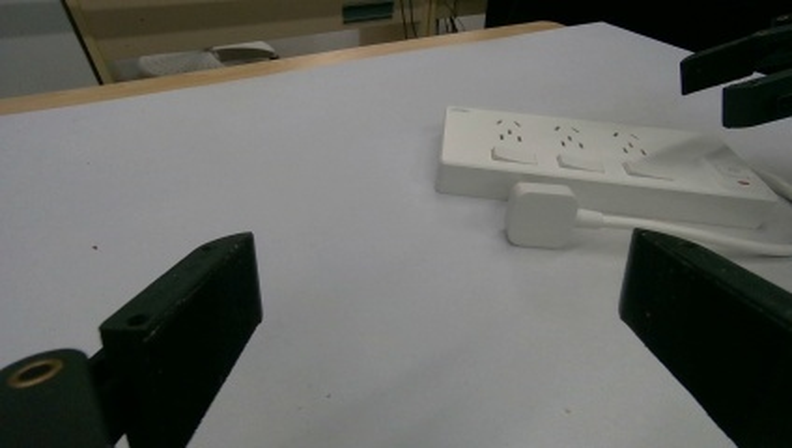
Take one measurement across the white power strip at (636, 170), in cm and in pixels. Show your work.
Physical size ≈ 20.7 cm
Endpoints: (443, 149), (766, 185)
Size in the image = √((766 - 443)² + (185 - 149)²) = 325 px
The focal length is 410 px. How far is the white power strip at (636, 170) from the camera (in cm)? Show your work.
Depth = focal length × physical size / size in the image = 410 × 20.7 / 325 = 26.1 cm
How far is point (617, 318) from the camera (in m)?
0.202
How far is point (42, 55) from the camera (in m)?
1.050
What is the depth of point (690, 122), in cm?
38.0
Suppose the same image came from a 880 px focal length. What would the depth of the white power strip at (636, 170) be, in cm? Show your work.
Depth = focal length × physical size / size in the image = 880 × 20.7 / 325 = 56.0 cm
